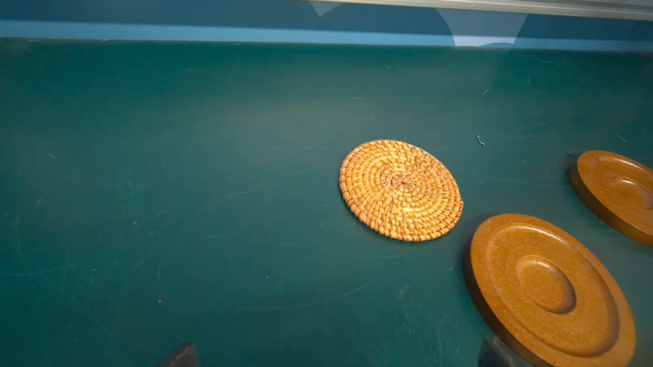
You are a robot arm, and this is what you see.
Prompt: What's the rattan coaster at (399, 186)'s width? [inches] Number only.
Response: 3.9

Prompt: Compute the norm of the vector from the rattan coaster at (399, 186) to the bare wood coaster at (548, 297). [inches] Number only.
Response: 4.7

